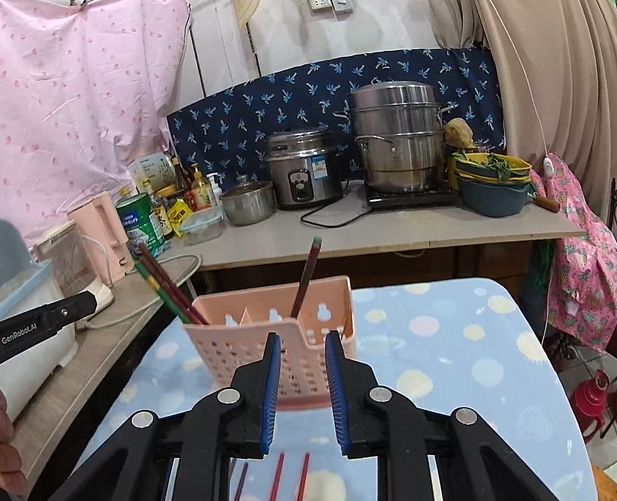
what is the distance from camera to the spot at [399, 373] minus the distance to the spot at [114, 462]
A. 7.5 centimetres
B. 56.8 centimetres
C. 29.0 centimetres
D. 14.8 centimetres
C.
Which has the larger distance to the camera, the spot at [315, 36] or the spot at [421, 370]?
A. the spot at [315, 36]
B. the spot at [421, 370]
A.
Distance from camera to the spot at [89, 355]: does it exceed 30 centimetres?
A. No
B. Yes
B.
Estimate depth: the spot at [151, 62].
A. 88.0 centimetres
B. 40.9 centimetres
A.
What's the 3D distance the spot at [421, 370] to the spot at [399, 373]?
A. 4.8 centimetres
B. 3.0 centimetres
B.
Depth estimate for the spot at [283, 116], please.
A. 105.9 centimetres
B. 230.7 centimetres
A.
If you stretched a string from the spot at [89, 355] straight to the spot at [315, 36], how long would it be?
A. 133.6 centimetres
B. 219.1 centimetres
A.
